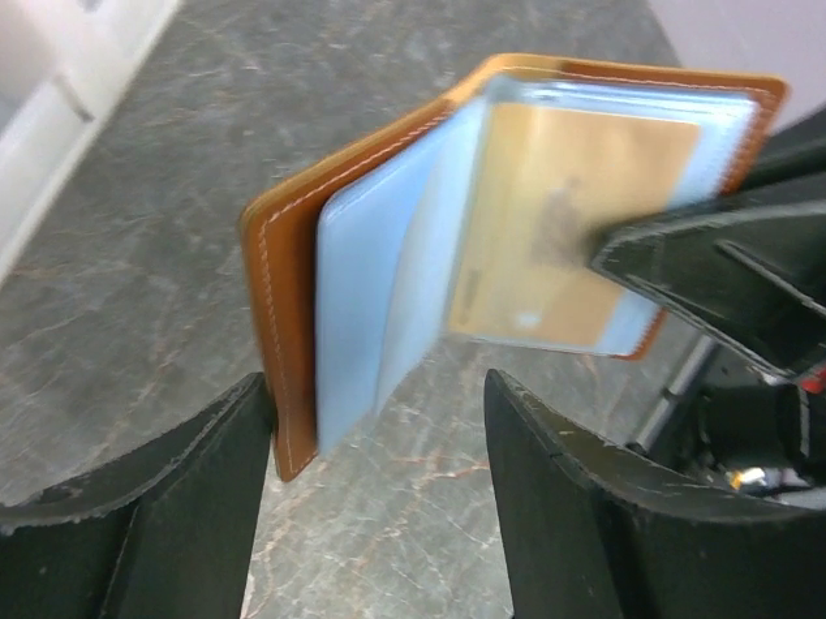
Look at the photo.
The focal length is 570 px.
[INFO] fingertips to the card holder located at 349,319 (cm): 2.9
